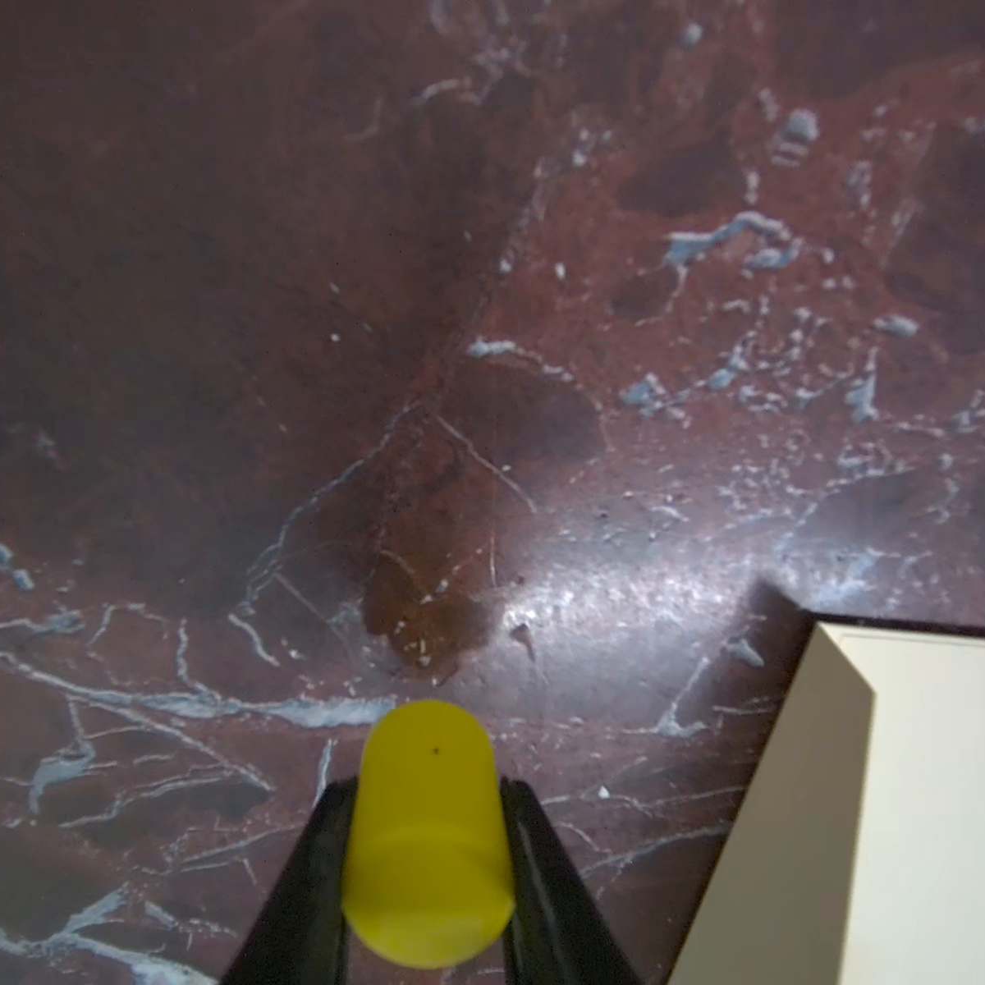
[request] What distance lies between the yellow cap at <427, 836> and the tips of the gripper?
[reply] Straight-line range from the fingertips to the yellow cap at <427, 836>: 0.019 m.
